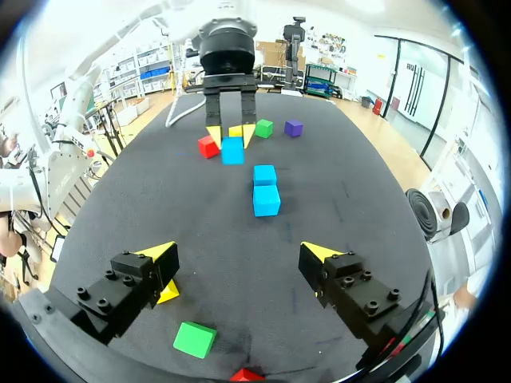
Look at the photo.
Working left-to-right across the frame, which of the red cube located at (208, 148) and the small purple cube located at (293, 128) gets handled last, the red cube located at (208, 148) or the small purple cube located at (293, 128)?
the small purple cube

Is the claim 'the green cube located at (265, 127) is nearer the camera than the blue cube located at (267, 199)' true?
no

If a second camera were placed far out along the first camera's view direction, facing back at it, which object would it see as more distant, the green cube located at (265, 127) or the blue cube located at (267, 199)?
the blue cube

